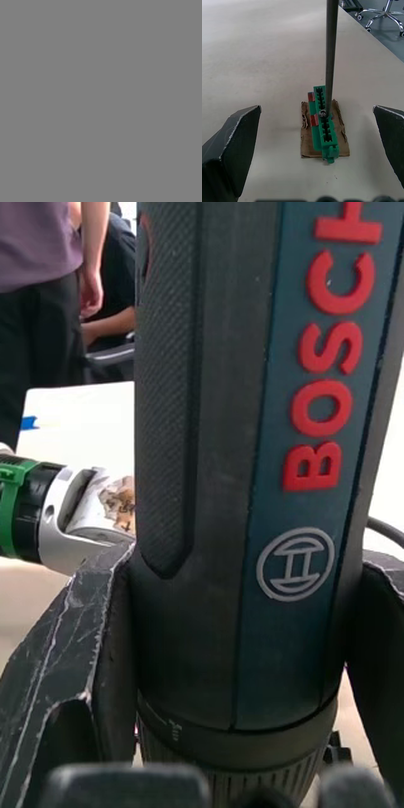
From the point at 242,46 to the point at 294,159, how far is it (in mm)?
143

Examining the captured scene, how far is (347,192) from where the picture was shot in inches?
3.31

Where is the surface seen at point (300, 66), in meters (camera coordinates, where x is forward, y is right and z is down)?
(0.155, -0.003, -0.032)

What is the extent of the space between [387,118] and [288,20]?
191mm

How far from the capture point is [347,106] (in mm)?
120

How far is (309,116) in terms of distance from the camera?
0.115 metres

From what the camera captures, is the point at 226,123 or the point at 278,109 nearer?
the point at 226,123

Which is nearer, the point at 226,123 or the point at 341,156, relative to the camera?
the point at 226,123

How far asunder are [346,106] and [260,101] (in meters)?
0.065

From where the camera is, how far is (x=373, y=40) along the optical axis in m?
0.180

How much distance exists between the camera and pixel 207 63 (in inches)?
6.49

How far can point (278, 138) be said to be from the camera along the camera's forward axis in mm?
107

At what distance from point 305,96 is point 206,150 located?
0.081m

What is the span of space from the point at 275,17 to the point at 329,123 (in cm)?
19.7

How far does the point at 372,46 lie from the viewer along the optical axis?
0.567ft

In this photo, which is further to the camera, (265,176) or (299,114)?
(299,114)

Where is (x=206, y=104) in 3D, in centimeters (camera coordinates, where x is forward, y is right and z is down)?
(12.9, -7.5, 0.2)

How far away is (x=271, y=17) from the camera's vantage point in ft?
0.757

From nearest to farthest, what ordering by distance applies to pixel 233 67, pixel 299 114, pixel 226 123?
pixel 226 123
pixel 299 114
pixel 233 67

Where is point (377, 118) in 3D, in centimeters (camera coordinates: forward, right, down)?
(9.9, 4.5, 1.0)

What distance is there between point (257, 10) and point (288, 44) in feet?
0.378

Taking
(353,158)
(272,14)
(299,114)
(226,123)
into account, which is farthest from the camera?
(272,14)

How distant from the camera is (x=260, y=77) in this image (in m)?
0.148
